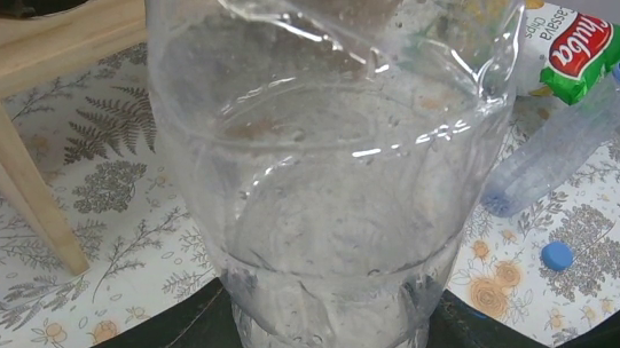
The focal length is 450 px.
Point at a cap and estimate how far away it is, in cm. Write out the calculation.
Location: (557, 256)
Endpoints: (546, 245), (568, 267)
Span in pixels = sqrt((568 - 546)^2 + (267 - 245)^2) = 31 px
True span ≈ 3.3 cm
Distance from the camera = focal length * true span / span in pixels = 450 * 3.3 / 31 = 47.9 cm
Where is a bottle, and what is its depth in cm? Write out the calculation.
Location: (578, 128)
Endpoints: (555, 113), (592, 154)
Span in pixels = sqrt((592 - 555)^2 + (154 - 113)^2) = 55 px
True span ≈ 5.2 cm
Distance from the camera = focal length * true span / span in pixels = 450 * 5.2 / 55 = 42.5 cm
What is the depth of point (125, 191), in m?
0.43
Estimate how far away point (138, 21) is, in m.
0.25
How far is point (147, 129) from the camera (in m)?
0.47
